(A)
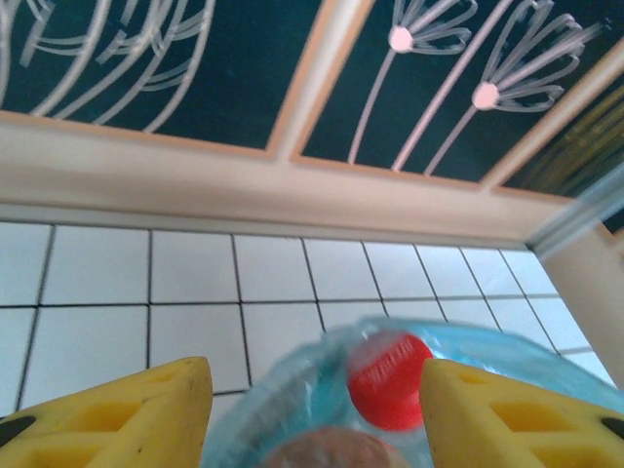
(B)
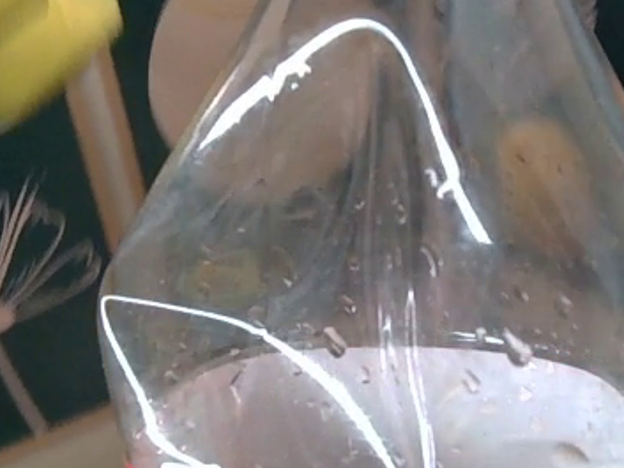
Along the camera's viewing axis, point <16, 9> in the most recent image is 17 centimeters out.
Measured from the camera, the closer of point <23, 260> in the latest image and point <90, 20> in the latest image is point <90, 20> in the latest image.
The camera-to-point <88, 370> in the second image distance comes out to 69 centimeters.
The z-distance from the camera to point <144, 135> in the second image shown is 65 centimeters.
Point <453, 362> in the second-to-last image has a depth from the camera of 9 centimeters.
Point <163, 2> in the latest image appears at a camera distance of 62 centimeters.
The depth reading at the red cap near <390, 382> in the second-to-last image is 12 centimeters.
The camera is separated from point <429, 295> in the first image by 58 centimeters.
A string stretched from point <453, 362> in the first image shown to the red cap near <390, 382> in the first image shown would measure 4 centimeters.
